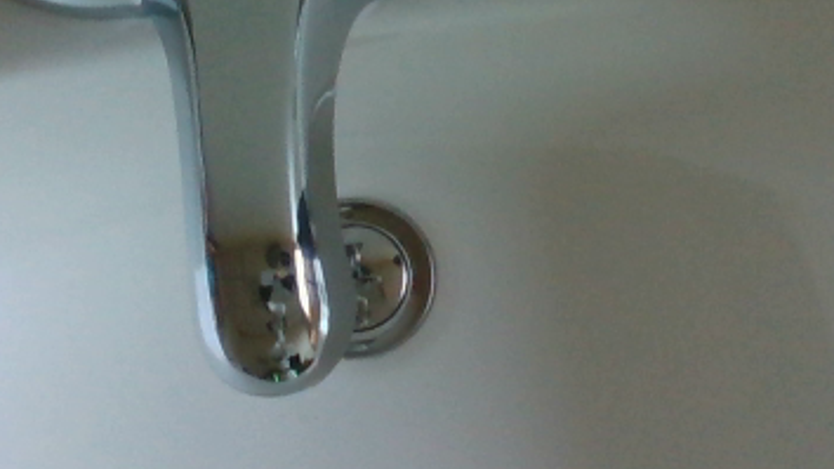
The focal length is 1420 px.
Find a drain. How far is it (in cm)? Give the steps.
Pixel: (392, 281)
Endpoints: (385, 208), (392, 347)
Span in the image = sqrt((392 - 385)**2 + (347 - 208)**2) = 139 px
Physical span ~ 3.3 cm
Distance = focal length * physical span / span in the image = 1420 * 3.3 / 139 = 33.7 cm
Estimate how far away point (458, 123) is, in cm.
34.7
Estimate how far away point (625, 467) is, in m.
0.342
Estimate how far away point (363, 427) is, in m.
0.341
